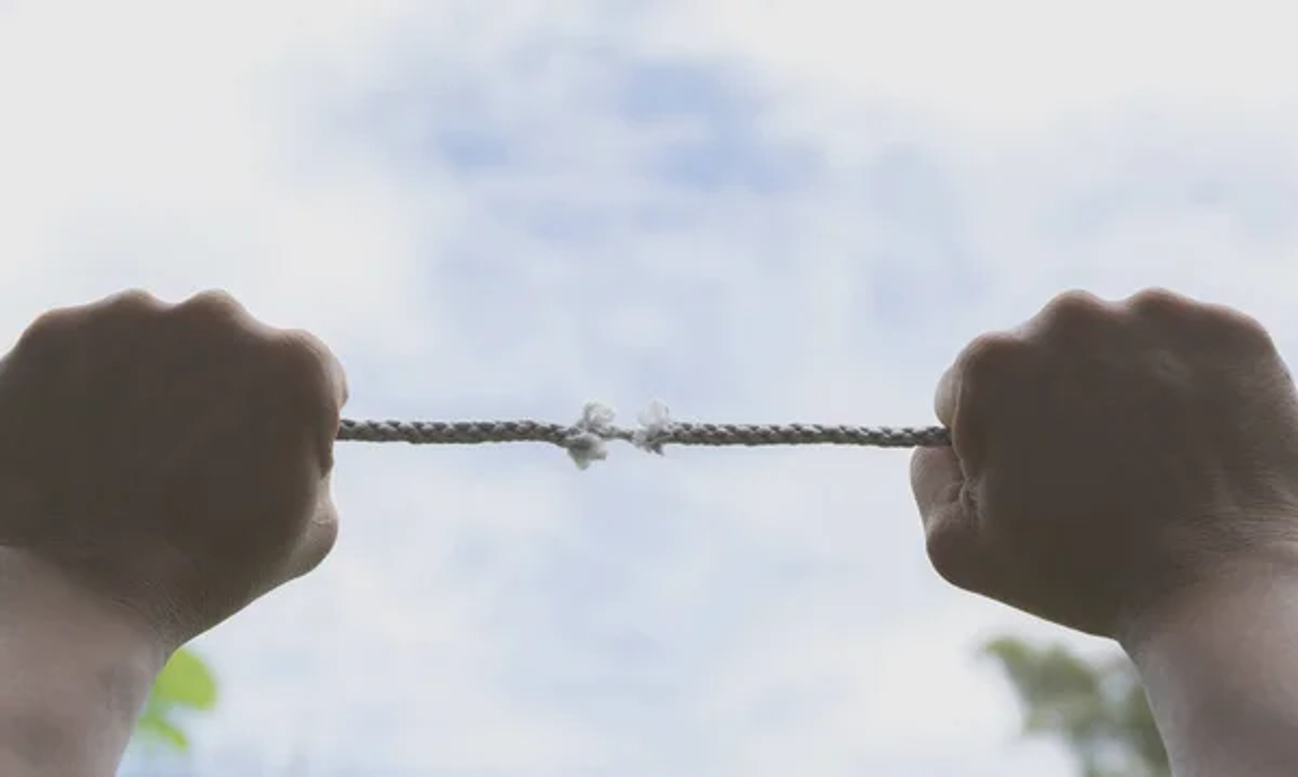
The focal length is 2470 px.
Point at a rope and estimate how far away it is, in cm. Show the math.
Pixel: (641, 438)
Edge pixels: (338, 429), (948, 438)
Size in pixels = √((948 - 338)² + (438 - 429)²) = 610 px
Real size ≈ 15.5 cm
Distance = focal length · real size / size in pixels = 2470 · 15.5 / 610 = 62.8 cm
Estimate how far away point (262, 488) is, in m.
0.557
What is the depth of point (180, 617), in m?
0.552
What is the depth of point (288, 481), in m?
0.559
